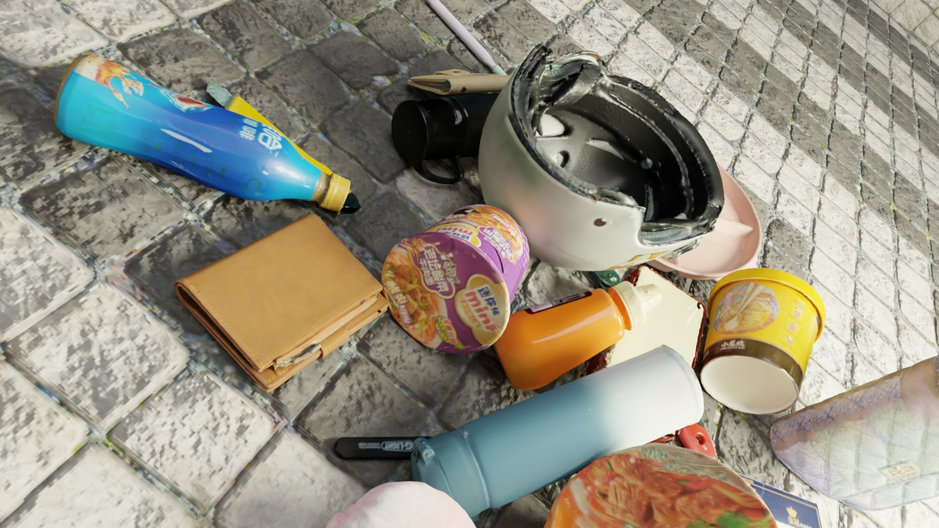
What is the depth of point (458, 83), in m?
0.743
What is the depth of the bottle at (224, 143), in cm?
53.7
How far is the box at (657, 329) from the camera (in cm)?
62.1
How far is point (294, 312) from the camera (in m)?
0.501
